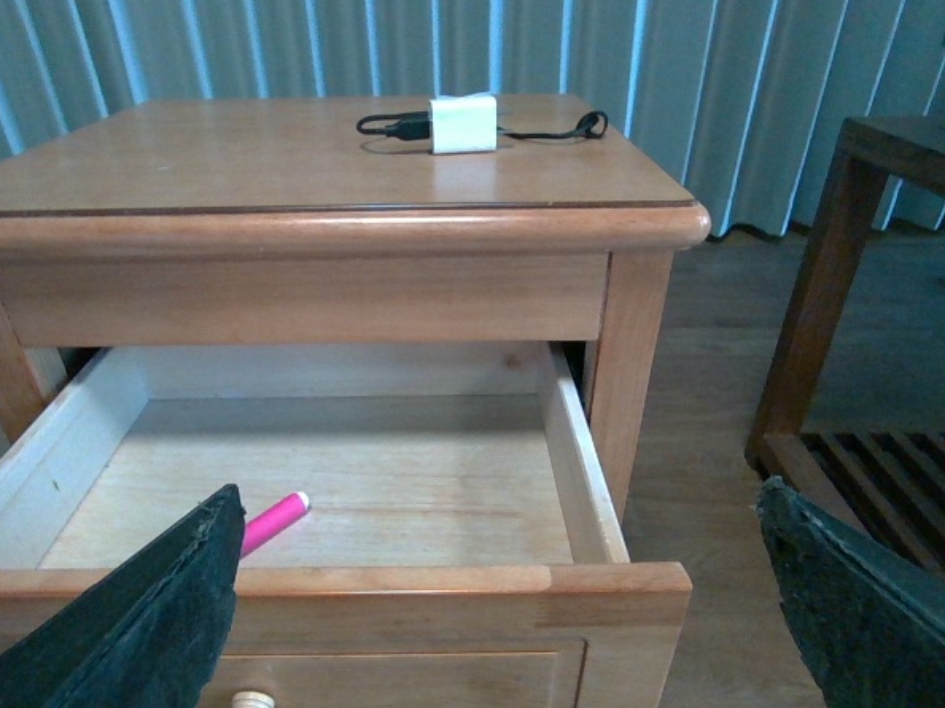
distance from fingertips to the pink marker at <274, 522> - 35.8 cm
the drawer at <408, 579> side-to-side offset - left by 2.1 cm
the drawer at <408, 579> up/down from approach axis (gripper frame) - down by 13.0 cm
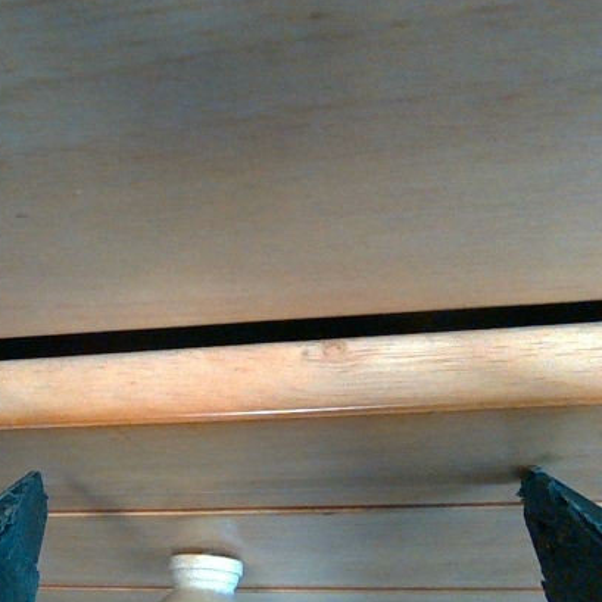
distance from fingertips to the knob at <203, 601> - 4.5 cm
